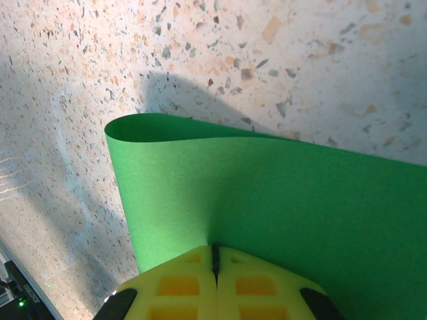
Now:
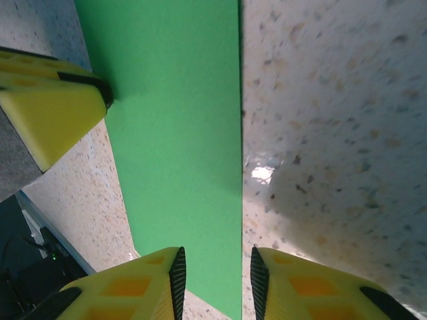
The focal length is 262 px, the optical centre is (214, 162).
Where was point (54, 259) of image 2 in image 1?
[21, 304]
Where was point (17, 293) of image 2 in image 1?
out of view
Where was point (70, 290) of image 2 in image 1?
on the gripper
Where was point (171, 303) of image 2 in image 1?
on the gripper
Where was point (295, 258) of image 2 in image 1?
on the gripper
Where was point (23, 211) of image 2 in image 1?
out of view
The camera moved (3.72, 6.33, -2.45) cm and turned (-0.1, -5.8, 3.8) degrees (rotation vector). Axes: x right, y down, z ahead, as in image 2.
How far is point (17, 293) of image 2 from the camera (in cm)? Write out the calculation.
Same point in image 1: out of view, so can't triangulate
Depth ≈ 37.2 cm
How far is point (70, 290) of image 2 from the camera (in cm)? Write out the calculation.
Same point in image 1: it moves with the camera, so can't triangulate
Depth ≈ 6.2 cm
